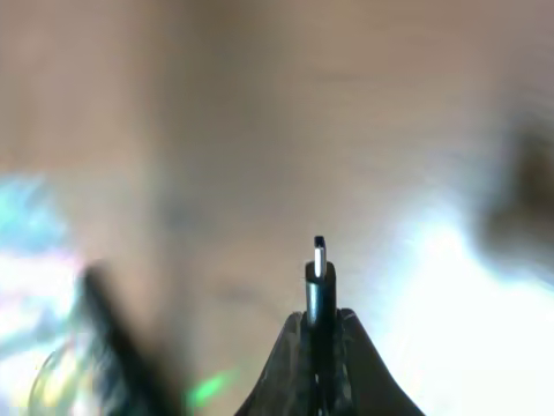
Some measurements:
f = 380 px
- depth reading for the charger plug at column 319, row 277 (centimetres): 8.3
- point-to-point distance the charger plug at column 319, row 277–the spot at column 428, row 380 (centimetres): 7.9
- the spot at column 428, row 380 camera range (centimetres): 12.9
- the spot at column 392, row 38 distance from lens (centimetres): 11.7
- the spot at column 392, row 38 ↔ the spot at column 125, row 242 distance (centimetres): 29.1
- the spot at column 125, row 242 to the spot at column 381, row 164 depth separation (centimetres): 21.1
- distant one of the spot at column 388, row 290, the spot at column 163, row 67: spot at column 163, row 67
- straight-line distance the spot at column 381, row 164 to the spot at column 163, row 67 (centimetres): 16.5
